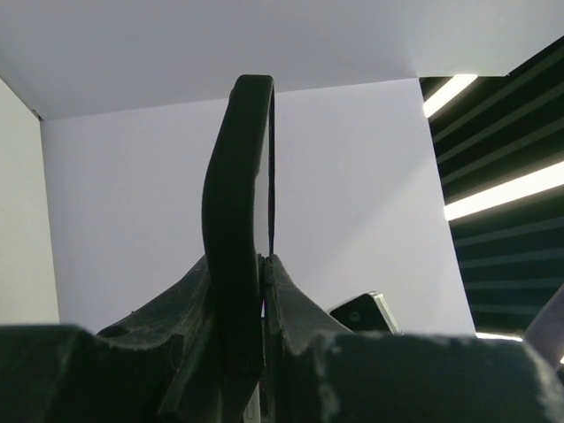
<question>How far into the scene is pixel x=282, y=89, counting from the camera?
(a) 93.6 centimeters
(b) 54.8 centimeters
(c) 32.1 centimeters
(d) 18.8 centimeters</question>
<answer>(a) 93.6 centimeters</answer>
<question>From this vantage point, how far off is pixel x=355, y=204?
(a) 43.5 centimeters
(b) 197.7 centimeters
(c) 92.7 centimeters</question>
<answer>(c) 92.7 centimeters</answer>
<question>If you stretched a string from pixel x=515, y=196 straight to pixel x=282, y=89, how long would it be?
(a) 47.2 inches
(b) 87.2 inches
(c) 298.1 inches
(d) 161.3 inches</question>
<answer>(a) 47.2 inches</answer>
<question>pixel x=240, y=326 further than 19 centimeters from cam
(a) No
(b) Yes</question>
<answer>(a) No</answer>
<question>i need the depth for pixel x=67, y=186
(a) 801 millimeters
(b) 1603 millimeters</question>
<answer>(a) 801 millimeters</answer>
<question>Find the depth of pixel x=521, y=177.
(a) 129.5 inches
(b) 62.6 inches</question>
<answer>(b) 62.6 inches</answer>
